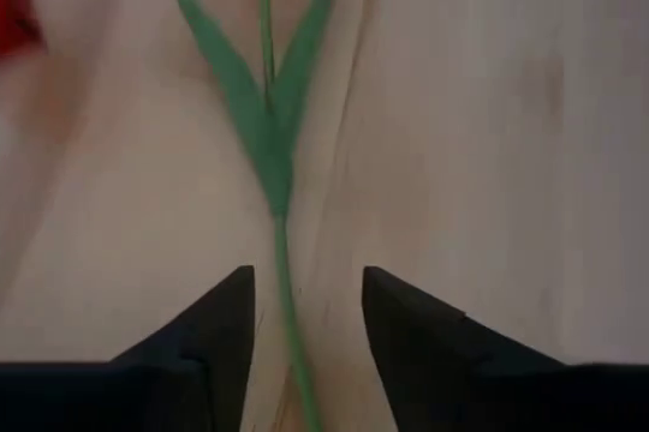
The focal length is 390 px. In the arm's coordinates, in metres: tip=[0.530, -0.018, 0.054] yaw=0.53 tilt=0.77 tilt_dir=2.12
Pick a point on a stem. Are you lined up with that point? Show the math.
Stem: pixel (285, 259)
Where the gripper would land if lowered vertically: (305, 317)
Offset right in the picture ≈ -0.008 m
Offset up in the picture ≈ 0.022 m
Picture right, in the arm's axes = (cos(yaw), sin(yaw)) = (cos(0.53), sin(0.53)) = (0.863, 0.506)
Picture up, in the arm's axes = (-sin(yaw), cos(yaw)) = (-0.506, 0.863)
Move = offset right × picture right + offset up × picture up = -0.008 × (0.863, 0.506) + 0.022 × (-0.506, 0.863) = (-0.018, 0.015) m
Goal = tip + move = (0.530, -0.018) + (-0.018, 0.015) = (0.512, -0.003) m
Length of the move = √((-0.018)² + 0.015²) = 0.023 m
Lined up (within 0.02 m)? 0.023 ≥ 0.02, so no
